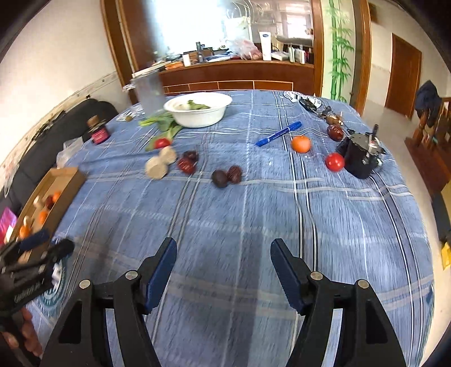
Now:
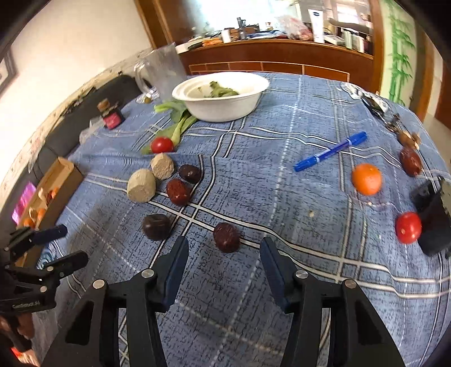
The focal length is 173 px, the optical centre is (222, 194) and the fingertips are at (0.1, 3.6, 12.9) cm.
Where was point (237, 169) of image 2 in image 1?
[221, 149]
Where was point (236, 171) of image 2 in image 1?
[221, 150]
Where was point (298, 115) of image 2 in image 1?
[253, 118]
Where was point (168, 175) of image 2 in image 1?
[173, 160]
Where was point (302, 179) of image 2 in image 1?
[260, 147]
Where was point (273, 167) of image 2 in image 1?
[243, 144]
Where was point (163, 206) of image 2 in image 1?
[176, 176]
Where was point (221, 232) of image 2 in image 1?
[219, 173]
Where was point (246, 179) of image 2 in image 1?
[228, 154]
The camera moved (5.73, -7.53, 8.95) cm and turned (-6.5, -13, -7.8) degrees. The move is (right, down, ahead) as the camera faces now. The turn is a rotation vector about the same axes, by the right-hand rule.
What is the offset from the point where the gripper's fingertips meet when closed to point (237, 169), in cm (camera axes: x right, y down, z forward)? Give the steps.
Match in image 1: (221, 149)
Lens distortion: small
With the camera's turn undone = (221, 149) rotated by (6.5, 13, 7.8) degrees = (270, 129)
Disparity in y = 129 - 169 = -40 px
Pixels from centre = 129 - 194 = -65 px
Depth = (focal length * move down - pixels from centre * move ahead) / disparity = (173 * (-7.53) - (-65) * 8.95) / (-40) = (-1302.69 - (-581.75)) / (-40) = -720.94 / (-40) = 18.0 cm
Right of the camera = (x - centre x) * depth / focal length = (237 - 222) * 18.0 / 173 = 1.6 cm
Down from the camera = (y - centre y) * depth / focal length = (169 - 194) * 18.0 / 173 = -2.6 cm
From the fingertips = (right, down, depth) - fingertips = (1.6, -2.6, 18.0) - (0.1, 3.6, 12.9) = (1.5, -6.2, 5.1) cm
Between the fingers? no
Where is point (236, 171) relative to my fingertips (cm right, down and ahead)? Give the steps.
Match in image 1: (221, 150)
Lens distortion: small
With the camera's turn undone = (221, 150) rotated by (6.5, 13, 7.8) degrees = (269, 130)
Disparity in y = 130 - 171 = -41 px
Pixels from centre = 130 - 194 = -64 px
Depth = (focal length * move down - pixels from centre * move ahead) / disparity = (173 * (-7.53) - (-64) * 8.95) / (-41) = (-1302.69 - (-572.8)) / (-41) = -729.89 / (-41) = 17.8 cm
Right of the camera = (x - centre x) * depth / focal length = (236 - 222) * 17.8 / 173 = 1.4 cm
Down from the camera = (y - centre y) * depth / focal length = (171 - 194) * 17.8 / 173 = -2.4 cm
From the fingertips = (right, down, depth) - fingertips = (1.4, -2.4, 17.8) - (0.1, 3.6, 12.9) = (1.3, -6.0, 4.9) cm
Between the fingers? no
